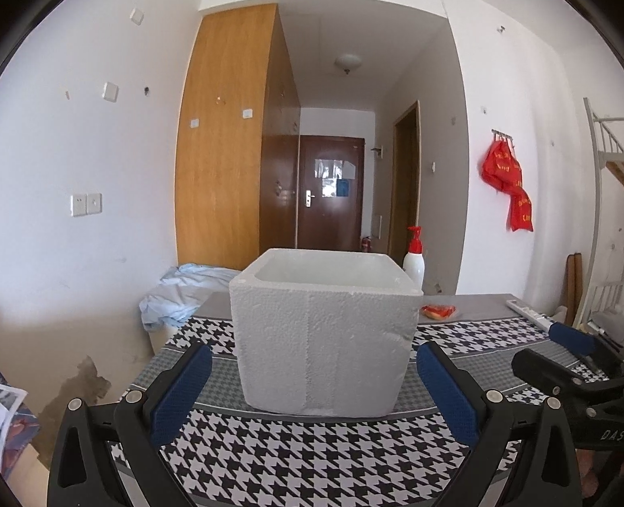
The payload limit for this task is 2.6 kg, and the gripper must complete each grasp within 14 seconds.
Less than 0.072 metres between the lens and the worktop seen at <295, 465>? Write 1 for yes and 0 for no.
0
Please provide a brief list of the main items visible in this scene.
Foam box, spray bottle, patterned tablecloth, wardrobe, door, red bags
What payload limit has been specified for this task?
2.6 kg
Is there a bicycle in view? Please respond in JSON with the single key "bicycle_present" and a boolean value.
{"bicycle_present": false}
How far does the surface at <420, 222> lie from the point of view of this shot in m?
2.05 metres
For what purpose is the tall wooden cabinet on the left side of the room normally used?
Storing clothes and belongings
If you stretched a string from the surface at <459, 197> straight to the surface at <339, 179>, how long would it be in m?
2.62 metres
The white foam box seen at <323, 336> is how far from the camera in m?
0.22 metres
